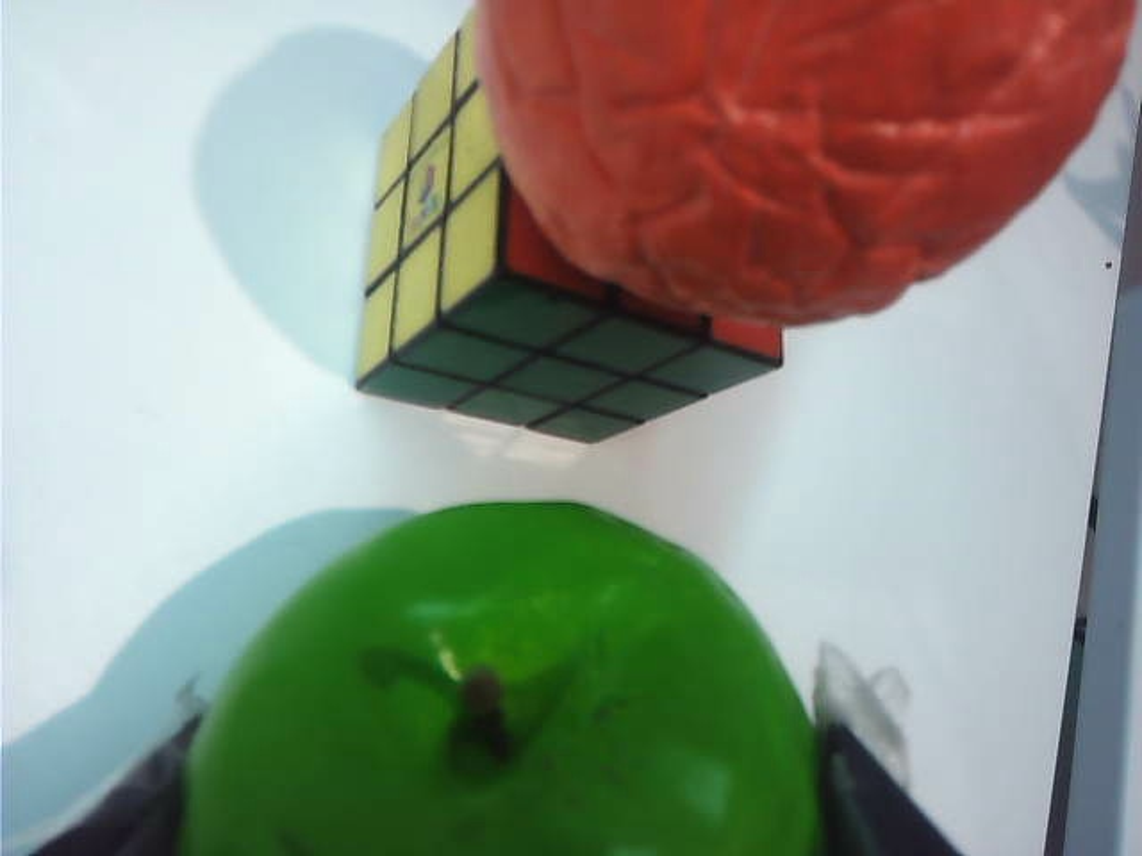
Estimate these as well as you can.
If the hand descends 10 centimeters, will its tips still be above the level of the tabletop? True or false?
false
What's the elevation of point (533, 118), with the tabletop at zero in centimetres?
8.0
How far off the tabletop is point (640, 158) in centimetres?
9.1
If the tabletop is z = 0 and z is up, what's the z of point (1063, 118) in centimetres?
11.7
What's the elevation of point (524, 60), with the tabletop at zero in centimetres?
8.4
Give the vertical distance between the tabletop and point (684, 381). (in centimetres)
4.2
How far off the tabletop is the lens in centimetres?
14.5
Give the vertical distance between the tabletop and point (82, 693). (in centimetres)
0.0
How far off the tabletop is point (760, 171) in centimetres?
10.0
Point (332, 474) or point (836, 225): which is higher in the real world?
point (836, 225)
